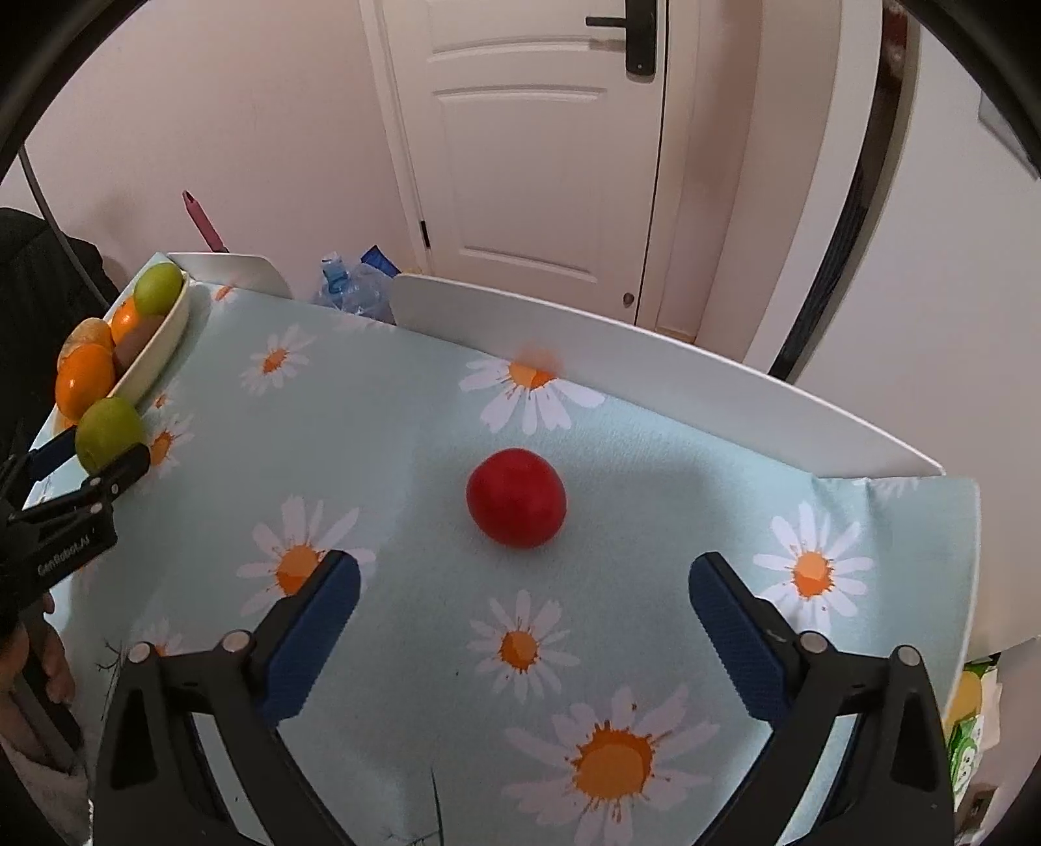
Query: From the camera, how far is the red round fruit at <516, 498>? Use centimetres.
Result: approximately 12.0 cm
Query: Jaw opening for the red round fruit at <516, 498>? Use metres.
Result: approximately 0.033 m
